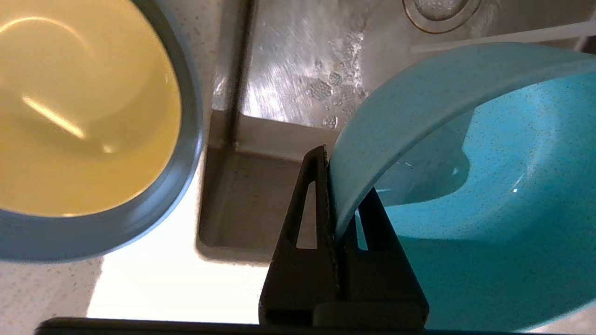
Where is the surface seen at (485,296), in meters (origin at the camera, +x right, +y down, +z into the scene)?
(0.084, 0.056, 0.134)

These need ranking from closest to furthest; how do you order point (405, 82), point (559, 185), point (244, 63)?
point (405, 82) < point (559, 185) < point (244, 63)

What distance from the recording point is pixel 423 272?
144 mm

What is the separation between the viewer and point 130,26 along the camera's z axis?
0.150 m

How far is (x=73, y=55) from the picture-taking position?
0.154 meters

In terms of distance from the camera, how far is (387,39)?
0.397 meters

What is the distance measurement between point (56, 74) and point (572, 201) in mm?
254

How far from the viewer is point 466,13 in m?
0.399

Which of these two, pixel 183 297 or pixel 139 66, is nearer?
pixel 139 66

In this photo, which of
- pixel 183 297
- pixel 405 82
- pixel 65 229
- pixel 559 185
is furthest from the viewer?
pixel 183 297

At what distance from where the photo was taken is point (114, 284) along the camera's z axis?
23.1cm

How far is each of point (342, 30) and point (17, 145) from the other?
1.142 ft

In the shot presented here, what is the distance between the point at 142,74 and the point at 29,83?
0.182 ft

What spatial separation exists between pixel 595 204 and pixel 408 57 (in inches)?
13.32

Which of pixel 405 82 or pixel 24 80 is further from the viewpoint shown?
pixel 24 80

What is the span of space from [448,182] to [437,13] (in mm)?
341

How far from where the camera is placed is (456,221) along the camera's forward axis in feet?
0.505

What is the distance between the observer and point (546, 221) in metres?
0.134

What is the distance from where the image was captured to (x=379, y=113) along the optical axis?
93 millimetres

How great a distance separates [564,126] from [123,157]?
216mm

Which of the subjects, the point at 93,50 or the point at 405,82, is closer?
the point at 405,82

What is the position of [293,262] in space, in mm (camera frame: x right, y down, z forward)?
(-1, 24, 79)

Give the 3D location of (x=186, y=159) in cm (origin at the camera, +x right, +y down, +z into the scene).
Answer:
(-6.6, -0.7, 17.8)
